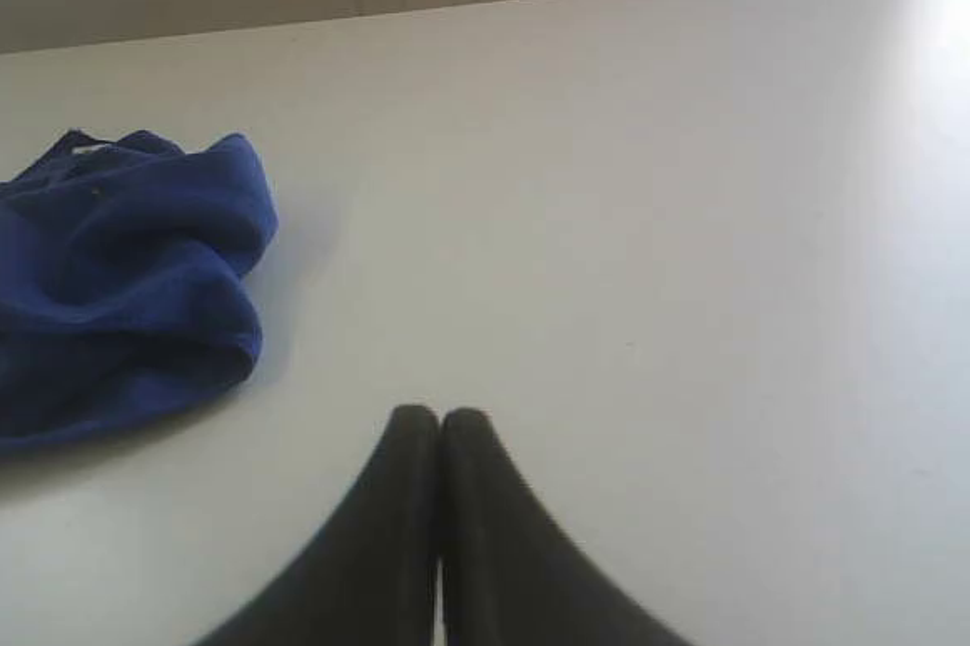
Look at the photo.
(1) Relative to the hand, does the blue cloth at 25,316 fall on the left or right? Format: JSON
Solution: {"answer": "left"}
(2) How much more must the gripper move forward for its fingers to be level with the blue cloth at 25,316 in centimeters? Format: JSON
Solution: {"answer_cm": 20.9}
